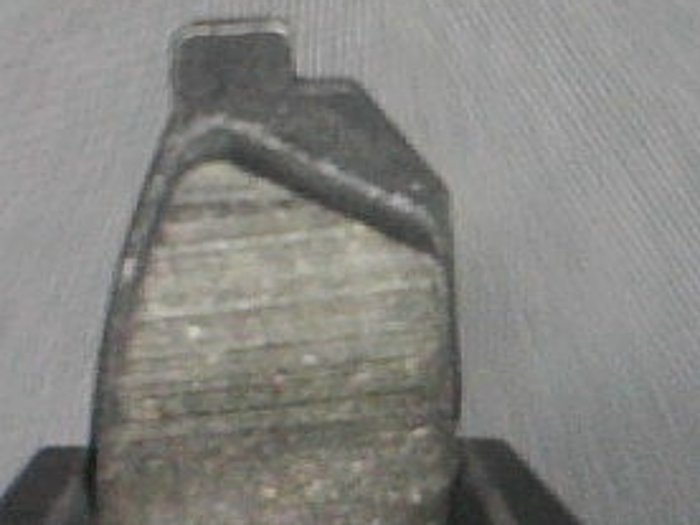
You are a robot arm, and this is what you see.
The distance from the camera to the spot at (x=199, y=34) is 0.119 metres.
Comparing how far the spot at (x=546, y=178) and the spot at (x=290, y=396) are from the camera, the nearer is the spot at (x=290, y=396).
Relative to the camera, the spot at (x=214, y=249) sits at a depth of 0.111 metres.
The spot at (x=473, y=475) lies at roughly 0.114 metres from the camera.
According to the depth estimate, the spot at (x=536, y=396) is 0.210 metres from the camera.
